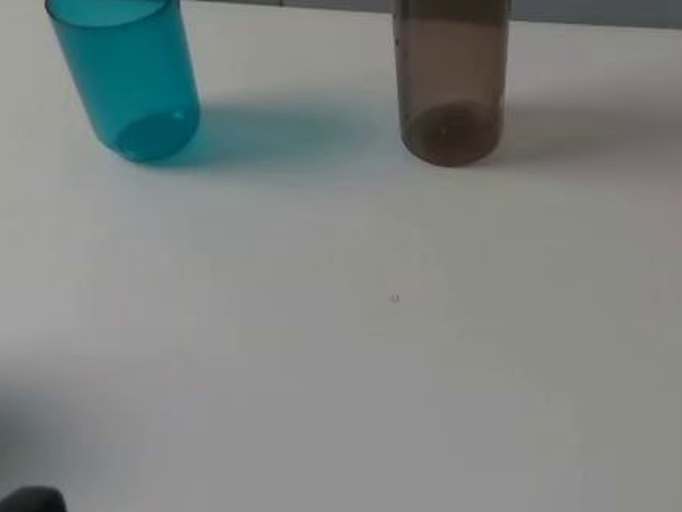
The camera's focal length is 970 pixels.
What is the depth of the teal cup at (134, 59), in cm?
53.0
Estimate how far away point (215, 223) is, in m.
0.534
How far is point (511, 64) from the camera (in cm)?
63.8
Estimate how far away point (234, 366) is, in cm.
46.4
